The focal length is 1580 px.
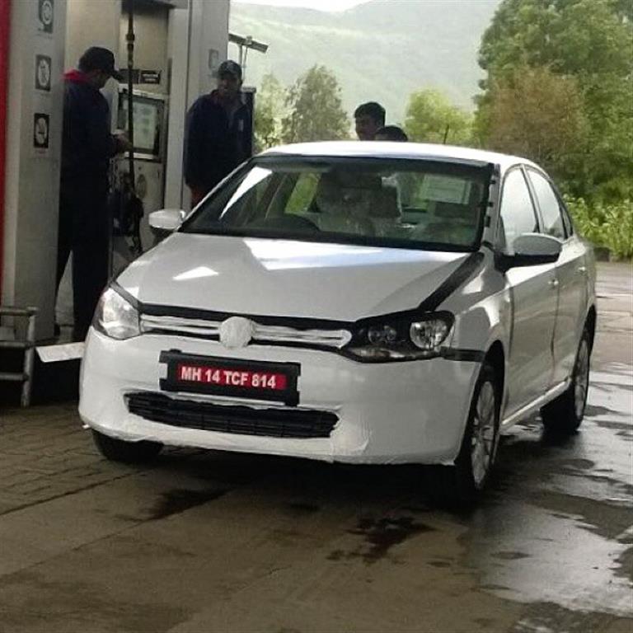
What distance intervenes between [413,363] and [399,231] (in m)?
1.33

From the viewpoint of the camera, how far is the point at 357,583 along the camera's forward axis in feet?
19.0

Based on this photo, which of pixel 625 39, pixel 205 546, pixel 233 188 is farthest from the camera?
pixel 625 39

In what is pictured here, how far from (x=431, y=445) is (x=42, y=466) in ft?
6.64

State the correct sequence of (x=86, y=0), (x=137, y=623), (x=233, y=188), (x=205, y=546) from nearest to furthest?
(x=137, y=623) → (x=205, y=546) → (x=233, y=188) → (x=86, y=0)

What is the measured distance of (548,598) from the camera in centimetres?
574

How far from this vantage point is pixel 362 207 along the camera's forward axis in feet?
26.3

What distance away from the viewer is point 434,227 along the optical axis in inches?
308

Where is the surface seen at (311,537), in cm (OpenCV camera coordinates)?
(-2, 91, 650)

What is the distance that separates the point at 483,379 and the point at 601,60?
184ft

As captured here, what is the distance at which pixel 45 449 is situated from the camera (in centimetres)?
805

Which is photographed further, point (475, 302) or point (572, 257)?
point (572, 257)

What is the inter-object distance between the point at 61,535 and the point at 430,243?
242 centimetres

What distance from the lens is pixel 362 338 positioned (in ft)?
21.8

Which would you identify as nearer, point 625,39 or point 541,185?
point 541,185

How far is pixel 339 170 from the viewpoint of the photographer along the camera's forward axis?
8.23 meters

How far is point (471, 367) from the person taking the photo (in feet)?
22.7

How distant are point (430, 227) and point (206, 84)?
242 inches

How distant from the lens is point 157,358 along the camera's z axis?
681cm

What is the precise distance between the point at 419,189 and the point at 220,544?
249 cm

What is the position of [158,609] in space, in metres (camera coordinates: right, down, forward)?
(-0.53, 0.99, 5.32)

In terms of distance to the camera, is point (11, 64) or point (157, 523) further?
point (11, 64)

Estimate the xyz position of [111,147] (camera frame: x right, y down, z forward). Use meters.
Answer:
(-1.38, -1.13, 10.65)
